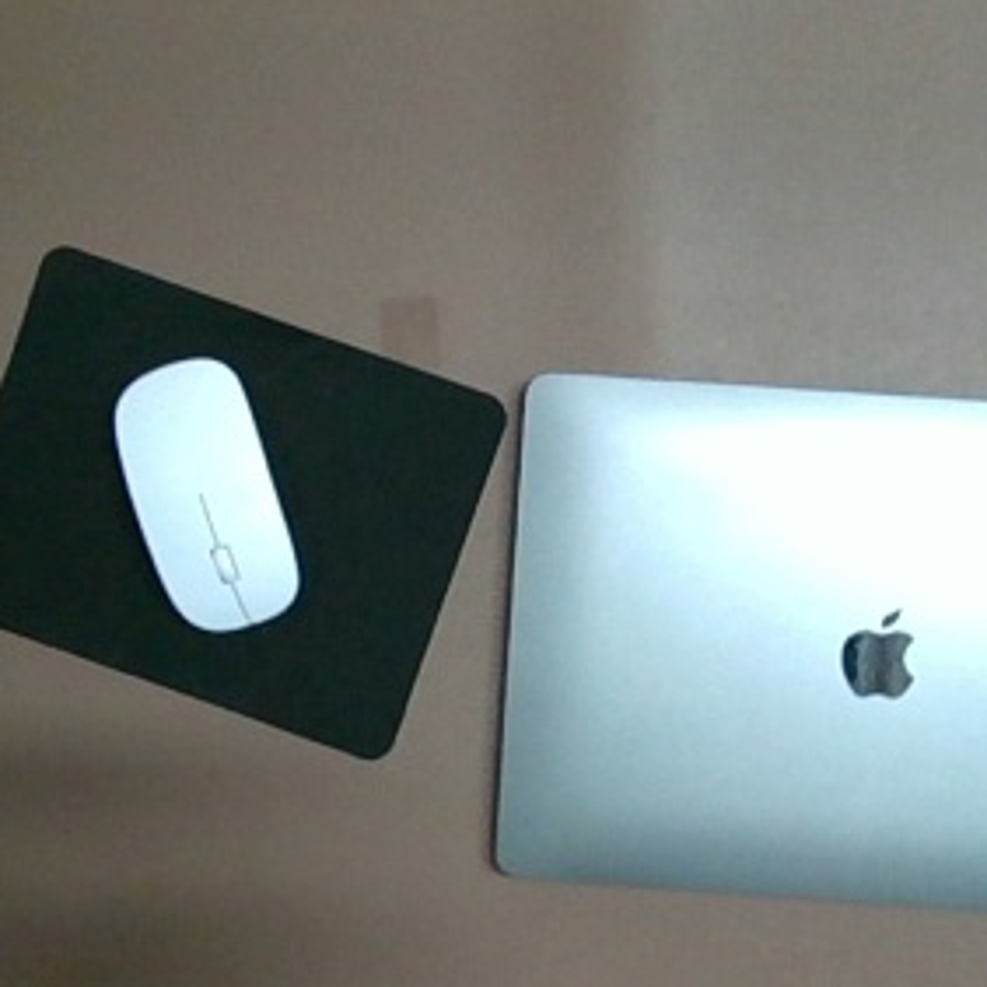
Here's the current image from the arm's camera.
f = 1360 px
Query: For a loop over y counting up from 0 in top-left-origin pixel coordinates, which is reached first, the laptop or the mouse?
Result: the mouse
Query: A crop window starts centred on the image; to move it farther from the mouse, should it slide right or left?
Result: right
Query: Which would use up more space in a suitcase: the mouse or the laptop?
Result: the laptop
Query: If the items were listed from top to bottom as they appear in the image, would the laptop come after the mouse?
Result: yes
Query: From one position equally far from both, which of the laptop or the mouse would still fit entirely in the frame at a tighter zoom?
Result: the mouse
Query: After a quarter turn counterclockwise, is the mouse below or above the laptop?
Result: below
